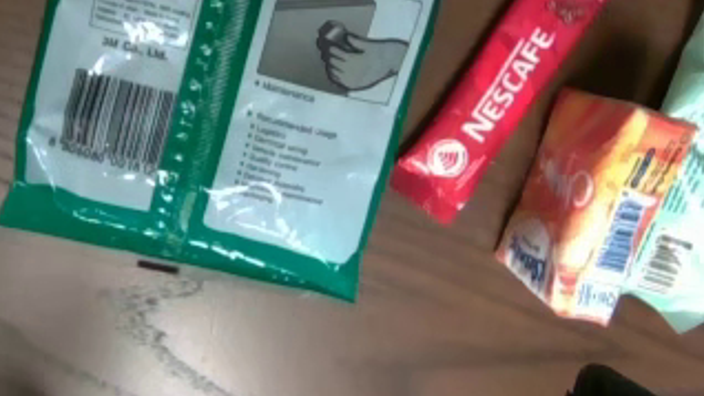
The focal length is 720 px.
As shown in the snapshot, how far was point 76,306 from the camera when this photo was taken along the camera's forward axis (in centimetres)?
27.9

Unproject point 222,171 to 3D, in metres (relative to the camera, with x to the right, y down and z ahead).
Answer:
(-0.047, -0.010, 0.255)

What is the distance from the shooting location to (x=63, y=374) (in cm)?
28.6

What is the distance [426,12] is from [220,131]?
0.275 ft

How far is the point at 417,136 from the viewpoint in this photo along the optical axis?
279mm

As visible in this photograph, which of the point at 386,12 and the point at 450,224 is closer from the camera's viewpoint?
the point at 386,12

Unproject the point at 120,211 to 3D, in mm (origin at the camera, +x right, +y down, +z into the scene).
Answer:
(-85, 5, 256)

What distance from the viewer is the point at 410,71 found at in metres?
0.260

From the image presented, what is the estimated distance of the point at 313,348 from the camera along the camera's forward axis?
11.90 inches

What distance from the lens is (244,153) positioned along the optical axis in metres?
0.254

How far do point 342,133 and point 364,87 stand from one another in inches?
0.72

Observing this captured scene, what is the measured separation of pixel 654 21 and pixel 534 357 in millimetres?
145

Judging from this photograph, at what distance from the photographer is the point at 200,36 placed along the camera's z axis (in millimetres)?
242

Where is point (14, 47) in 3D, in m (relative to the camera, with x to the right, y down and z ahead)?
(-0.123, -0.054, 0.245)

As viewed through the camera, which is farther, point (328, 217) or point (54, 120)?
point (328, 217)

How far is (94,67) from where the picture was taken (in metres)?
0.241

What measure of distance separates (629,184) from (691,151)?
0.050 meters

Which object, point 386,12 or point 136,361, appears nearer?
point 386,12

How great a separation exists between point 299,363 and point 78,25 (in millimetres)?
162

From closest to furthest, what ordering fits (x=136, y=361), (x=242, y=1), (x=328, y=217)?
1. (x=242, y=1)
2. (x=328, y=217)
3. (x=136, y=361)

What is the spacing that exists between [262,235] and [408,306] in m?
0.074

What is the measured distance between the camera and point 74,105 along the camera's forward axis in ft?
0.797

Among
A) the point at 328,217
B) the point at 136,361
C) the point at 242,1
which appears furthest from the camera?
the point at 136,361
